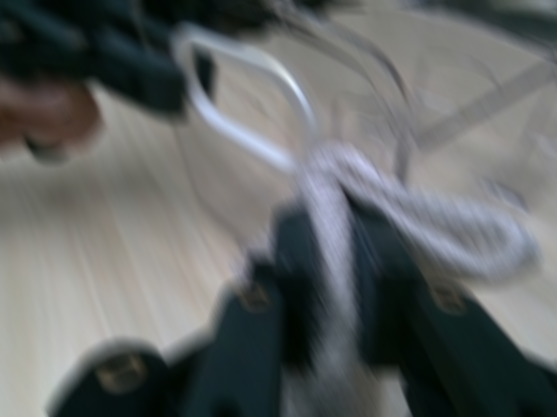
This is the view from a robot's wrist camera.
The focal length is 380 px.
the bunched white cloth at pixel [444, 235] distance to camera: 99 mm
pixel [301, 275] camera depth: 74 mm
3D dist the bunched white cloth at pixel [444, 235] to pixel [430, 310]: 40 mm
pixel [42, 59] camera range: 158 mm
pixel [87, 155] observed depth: 327 mm
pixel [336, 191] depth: 99 mm
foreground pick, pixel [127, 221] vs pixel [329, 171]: pixel [329, 171]
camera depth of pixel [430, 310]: 65 mm
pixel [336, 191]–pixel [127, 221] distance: 203 mm
